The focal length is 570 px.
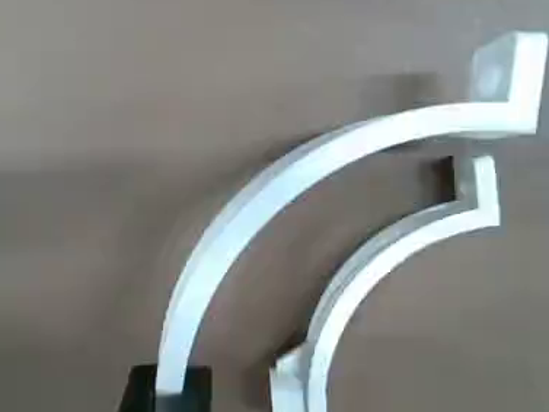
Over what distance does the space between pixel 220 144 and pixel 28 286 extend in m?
0.084

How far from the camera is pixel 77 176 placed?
18.6cm

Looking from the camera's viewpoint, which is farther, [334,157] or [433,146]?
[433,146]

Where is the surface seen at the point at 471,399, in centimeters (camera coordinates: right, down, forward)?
(6.4, 6.4, 19.6)

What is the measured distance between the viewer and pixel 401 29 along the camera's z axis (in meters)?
0.183

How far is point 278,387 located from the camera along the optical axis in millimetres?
170

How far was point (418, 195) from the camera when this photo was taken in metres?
0.184

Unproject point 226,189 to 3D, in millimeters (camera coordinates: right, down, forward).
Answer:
(-16, -5, 187)

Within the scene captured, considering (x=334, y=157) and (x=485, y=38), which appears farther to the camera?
(x=485, y=38)

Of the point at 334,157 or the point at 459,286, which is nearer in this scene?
the point at 334,157

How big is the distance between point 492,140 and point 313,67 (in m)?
0.060

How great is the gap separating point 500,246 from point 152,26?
133 mm

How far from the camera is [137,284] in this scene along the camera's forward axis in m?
0.191

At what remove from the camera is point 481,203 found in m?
0.168

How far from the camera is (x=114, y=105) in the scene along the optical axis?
0.184 m

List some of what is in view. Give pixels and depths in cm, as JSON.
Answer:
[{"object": "large clamp", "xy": [241, 213], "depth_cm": 13.6}, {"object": "small clamp", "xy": [364, 264], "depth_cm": 17.2}]

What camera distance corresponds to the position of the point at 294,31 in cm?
18.3

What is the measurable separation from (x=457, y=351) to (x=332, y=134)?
0.306 feet
